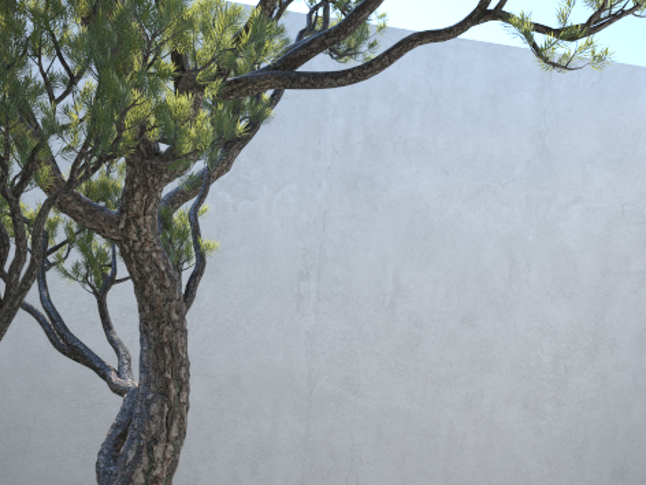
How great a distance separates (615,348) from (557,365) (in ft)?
1.07

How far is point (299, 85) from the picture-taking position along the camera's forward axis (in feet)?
7.97

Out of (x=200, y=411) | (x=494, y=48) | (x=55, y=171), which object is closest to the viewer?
(x=55, y=171)

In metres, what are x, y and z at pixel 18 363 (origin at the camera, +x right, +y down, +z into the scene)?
(-1.44, 0.57, 5.75)

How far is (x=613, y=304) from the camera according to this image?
20.5 ft

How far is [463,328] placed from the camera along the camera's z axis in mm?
6116

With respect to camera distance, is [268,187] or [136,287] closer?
[136,287]

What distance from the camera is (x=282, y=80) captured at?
2444 millimetres

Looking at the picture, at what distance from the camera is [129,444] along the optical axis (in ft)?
9.57

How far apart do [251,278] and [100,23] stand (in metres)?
3.75

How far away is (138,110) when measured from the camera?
7.22 feet

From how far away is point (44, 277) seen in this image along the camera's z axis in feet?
11.6

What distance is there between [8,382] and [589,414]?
9.53 feet

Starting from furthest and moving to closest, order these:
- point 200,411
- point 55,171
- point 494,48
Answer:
point 494,48, point 200,411, point 55,171

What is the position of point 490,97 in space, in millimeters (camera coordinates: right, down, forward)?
(852, -726, 6249)

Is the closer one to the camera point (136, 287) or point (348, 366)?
point (136, 287)

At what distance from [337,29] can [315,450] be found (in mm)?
3799

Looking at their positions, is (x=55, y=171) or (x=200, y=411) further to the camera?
(x=200, y=411)

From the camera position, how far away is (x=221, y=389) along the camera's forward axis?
589cm

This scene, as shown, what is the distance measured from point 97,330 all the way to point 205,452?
781mm

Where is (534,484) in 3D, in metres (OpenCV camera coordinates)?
(1.09, 1.24, 6.10)

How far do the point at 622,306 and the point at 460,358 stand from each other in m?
0.91

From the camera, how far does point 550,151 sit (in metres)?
6.27
